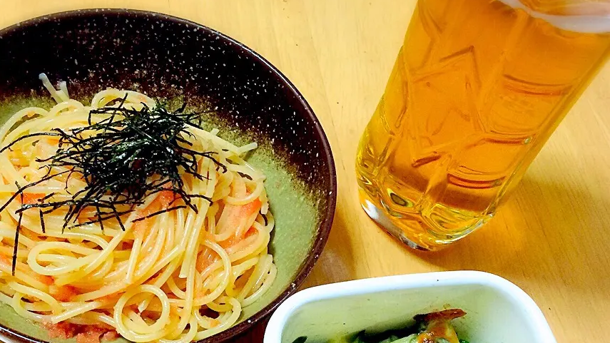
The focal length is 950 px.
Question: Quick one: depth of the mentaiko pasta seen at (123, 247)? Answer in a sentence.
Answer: The camera is separated from the mentaiko pasta seen at (123, 247) by 17.9 inches.

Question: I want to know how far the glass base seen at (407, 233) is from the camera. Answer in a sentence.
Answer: Seen from the camera, the glass base seen at (407, 233) lies at a depth of 18.8 inches.

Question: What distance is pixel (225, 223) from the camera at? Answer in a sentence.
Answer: Along the camera's viewing axis, pixel (225, 223) is 18.5 inches out.

